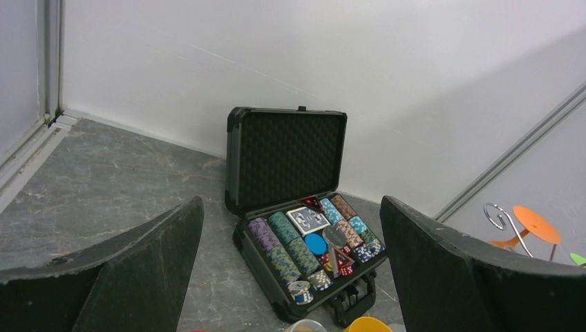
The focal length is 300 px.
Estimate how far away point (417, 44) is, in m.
0.688
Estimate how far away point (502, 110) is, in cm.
83.1
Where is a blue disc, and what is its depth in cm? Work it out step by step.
Position in the image: (314, 241)
Edges: (309, 234), (322, 253)
Apparent size = √((322 − 309)² + (253 − 234)²) = 23 px
Physical size ≈ 4.6 cm
Distance from the camera = focal length × physical size / apparent size = 300 × 4.6 / 23 = 60.0 cm
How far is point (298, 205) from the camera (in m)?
0.685
